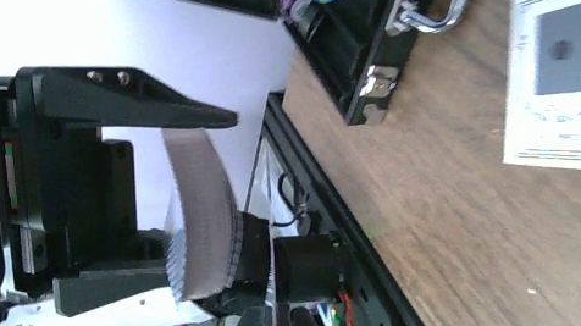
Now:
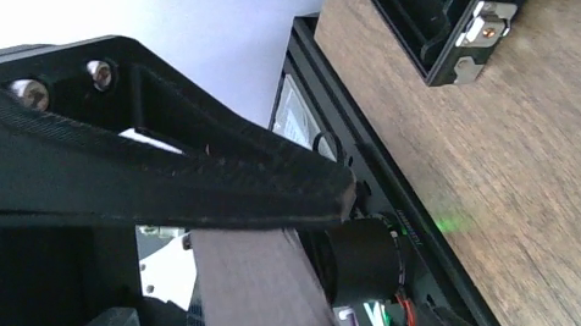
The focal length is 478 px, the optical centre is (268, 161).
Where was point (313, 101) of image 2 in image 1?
[281, 155]
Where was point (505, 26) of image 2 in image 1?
[391, 82]
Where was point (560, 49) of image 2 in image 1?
[423, 95]
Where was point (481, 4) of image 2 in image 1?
[372, 67]
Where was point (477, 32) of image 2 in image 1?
[372, 85]
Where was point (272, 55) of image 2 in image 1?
[252, 122]
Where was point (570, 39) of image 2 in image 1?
[427, 88]
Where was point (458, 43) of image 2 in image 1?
[361, 93]
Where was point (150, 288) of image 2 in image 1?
hidden
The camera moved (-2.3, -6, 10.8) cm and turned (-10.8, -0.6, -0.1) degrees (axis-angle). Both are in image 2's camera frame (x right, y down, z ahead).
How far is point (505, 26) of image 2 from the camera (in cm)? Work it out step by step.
Same point in image 1: (391, 82)
Lens distortion: small
With the camera's turn undone = (391, 82) rotated by (10.8, 0.6, 0.1) degrees = (403, -15)
Disparity in x = 403 − 505 = -102 px
Pixels from centre = 403 − 268 = 135 px
Depth = (focal length × move right − pixels from centre × move ahead) / disparity = (478 × (-2.3) − 135 × 10.8) / (-102) = (-1099.4 − 1458) / (-102) = -2557.4 / (-102) = 25.1 cm
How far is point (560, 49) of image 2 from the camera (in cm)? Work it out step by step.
Same point in image 1: (423, 95)
Lens distortion: small
With the camera's turn undone = (423, 95) rotated by (10.8, 0.6, 0.1) degrees = (436, -1)
Disparity in x = 436 − 560 = -124 px
Pixels from centre = 436 − 268 = 168 px
Depth = (focal length × move right − pixels from centre × move ahead) / disparity = (478 × (-2.3) − 168 × 10.8) / (-124) = (-1099.4 − 1814.4) / (-124) = -2913.8 / (-124) = 23.5 cm
